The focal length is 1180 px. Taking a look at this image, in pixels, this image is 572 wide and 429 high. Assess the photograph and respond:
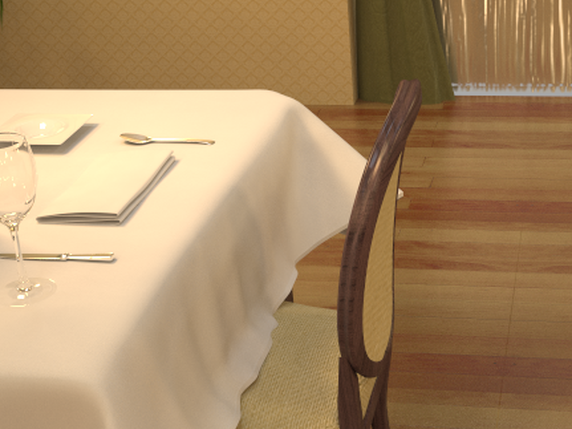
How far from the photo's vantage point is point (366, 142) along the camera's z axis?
4.24m

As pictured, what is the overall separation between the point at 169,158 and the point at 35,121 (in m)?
0.35

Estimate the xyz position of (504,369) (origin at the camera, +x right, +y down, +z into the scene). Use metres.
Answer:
(0.52, 0.37, 2.79)

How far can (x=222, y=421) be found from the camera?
178cm

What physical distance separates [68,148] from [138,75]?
2606 mm

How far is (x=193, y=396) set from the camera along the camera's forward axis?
175 cm

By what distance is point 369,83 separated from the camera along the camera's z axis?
4.62 m

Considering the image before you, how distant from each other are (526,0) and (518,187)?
1037 millimetres

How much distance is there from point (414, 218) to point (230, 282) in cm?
173

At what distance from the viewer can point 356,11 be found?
456 cm

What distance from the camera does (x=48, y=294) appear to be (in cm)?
169

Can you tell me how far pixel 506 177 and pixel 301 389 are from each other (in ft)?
6.89

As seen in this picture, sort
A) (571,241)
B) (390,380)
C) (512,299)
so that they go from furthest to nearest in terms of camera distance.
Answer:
(571,241)
(512,299)
(390,380)

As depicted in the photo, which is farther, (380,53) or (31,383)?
(380,53)

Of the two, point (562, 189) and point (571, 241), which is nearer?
point (571, 241)

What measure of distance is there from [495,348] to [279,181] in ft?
3.06

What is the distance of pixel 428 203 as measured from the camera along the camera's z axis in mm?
3707

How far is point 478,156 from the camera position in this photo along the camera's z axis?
13.2 ft

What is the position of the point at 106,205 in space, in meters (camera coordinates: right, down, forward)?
(-0.28, -0.02, 1.91)

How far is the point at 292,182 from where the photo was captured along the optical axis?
234 centimetres

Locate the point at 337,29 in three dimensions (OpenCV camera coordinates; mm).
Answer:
(200, -709, 4514)

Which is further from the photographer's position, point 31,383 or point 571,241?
point 571,241

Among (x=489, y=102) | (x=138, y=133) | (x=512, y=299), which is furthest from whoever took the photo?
(x=489, y=102)
